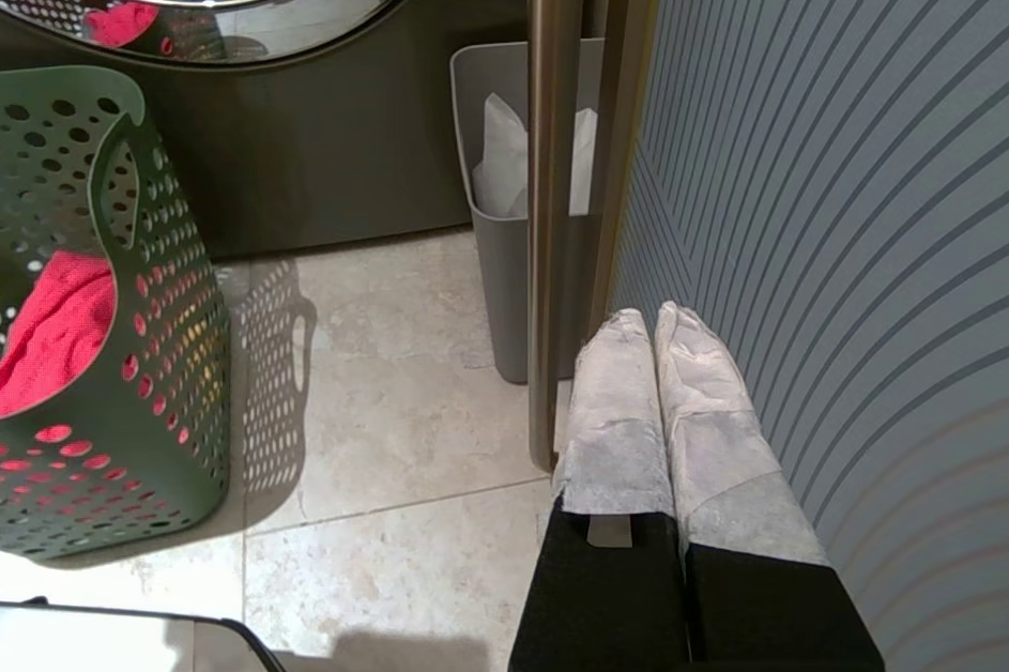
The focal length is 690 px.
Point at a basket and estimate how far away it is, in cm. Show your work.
Pixel: (165, 322)
Opposite edges: (69, 66), (69, 558)
Apparent span = 558 − 66 = 492 px
Real span ≈ 47.3 cm
Depth = focal length × real span / apparent span = 690 × 47.3 / 492 = 66.3 cm
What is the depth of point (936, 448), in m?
0.219
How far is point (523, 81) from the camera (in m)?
0.746
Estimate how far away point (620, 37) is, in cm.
34.3
